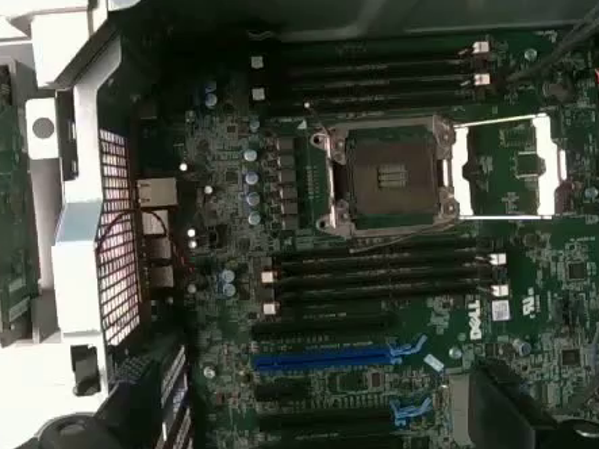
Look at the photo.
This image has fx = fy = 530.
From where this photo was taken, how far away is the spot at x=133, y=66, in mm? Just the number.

244

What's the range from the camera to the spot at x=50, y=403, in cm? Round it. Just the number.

36

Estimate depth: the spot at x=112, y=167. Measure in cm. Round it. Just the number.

27

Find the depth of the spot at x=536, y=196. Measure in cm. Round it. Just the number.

36

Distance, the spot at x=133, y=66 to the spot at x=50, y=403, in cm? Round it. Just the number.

25

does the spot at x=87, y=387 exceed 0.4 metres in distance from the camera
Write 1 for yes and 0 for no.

0

